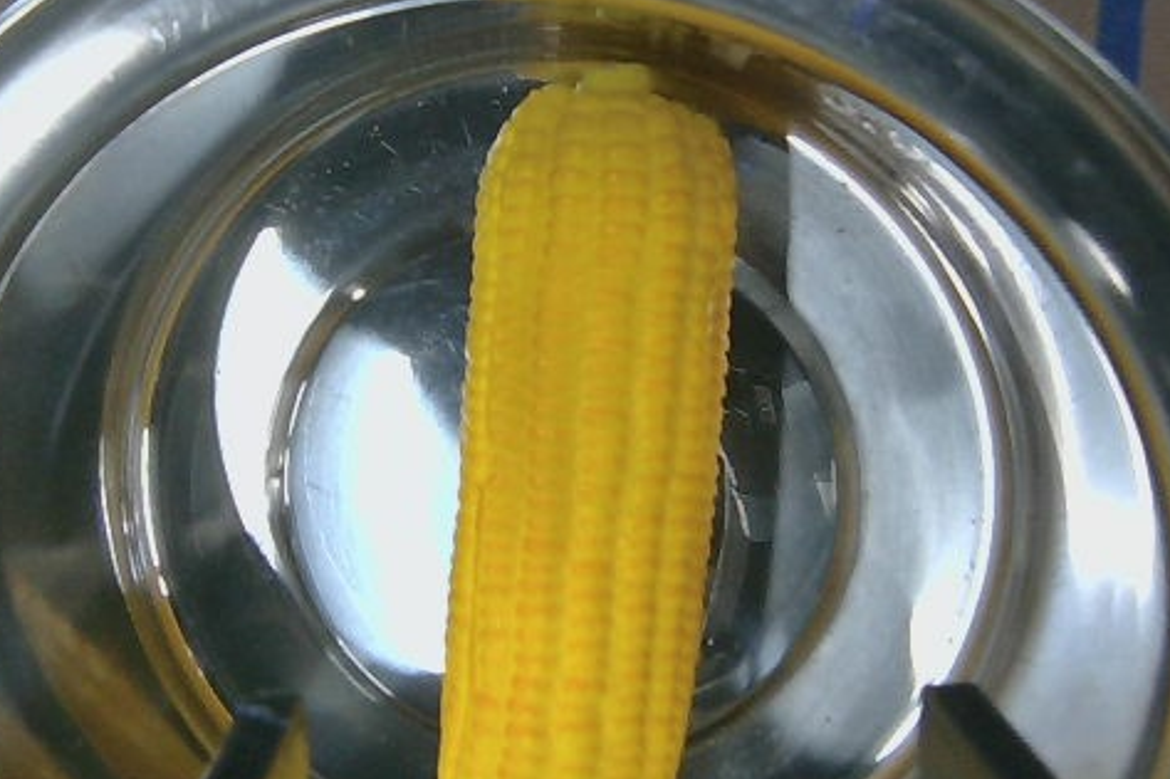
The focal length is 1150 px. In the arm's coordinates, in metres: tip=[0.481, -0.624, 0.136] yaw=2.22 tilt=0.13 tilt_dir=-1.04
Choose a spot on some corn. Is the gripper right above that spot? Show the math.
Corn: at (607, 189)
Spot straight below the gripper: (621, 631)
Error right in the picture ≈ -0.001 m
Error up in the picture ≈ 0.076 m
Picture right, in the arm's axes = (cos(yaw), sin(yaw)) = (cos(2.22), sin(2.22)) = (-0.605, 0.797)
Picture up, in the arm's axes = (-sin(yaw), cos(yaw)) = (-0.797, -0.605)
Move = error right * picture right + error up * picture up = -0.001 * (-0.605, 0.797) + 0.076 * (-0.797, -0.605) = (-0.060, -0.047) m
New position = tip + move = (0.481, -0.624) + (-0.060, -0.047) = (0.421, -0.671) m
Distance to move = sqrt((-0.060)^2 + (-0.047)^2) = 0.076 m
Lined up (within 0.02 m)? 0.076 >= 0.02, so no
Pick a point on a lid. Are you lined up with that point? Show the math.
Lid: at (112, 461)
Spot straight below the gripper: (621, 631)
Error right in the picture ≈ -0.109 m
Error up in the picture ≈ 0.021 m
Picture right, in the arm's axes = (cos(yaw), sin(yaw)) = (cos(2.22), sin(2.22)) = (-0.605, 0.797)
Picture up, in the arm's axes = (-sin(yaw), cos(yaw)) = (-0.797, -0.605)
Move = error right * picture right + error up * picture up = -0.109 * (-0.605, 0.797) + 0.021 * (-0.797, -0.605) = (0.049, -0.100) m
New position = tip + move = (0.481, -0.624) + (0.049, -0.100) = (0.530, -0.724) m
Distance to move = sqrt(0.049^2 + (-0.100)^2) = 0.111 m
Lined up (within 0.02 m)? 0.111 >= 0.02, so no
